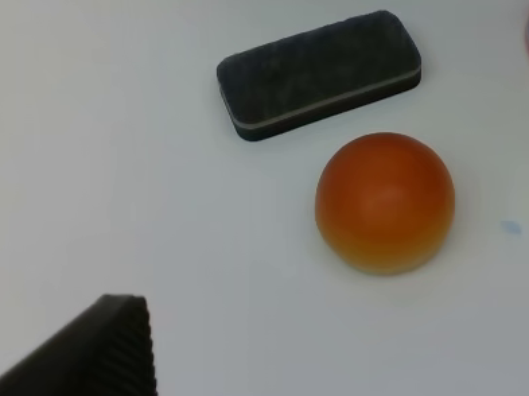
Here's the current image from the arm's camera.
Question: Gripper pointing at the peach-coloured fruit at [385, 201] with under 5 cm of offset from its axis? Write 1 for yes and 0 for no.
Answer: 0

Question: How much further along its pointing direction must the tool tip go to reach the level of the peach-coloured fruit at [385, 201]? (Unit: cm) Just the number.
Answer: 22.9

